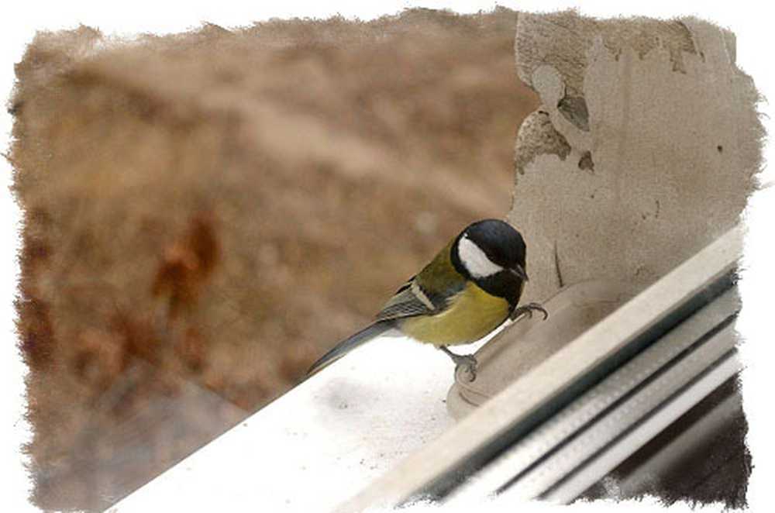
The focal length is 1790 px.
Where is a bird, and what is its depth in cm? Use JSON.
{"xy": [456, 296], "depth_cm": 86.0}
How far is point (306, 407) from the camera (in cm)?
90.4
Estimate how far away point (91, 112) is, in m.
1.12
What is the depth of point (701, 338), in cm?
72.2
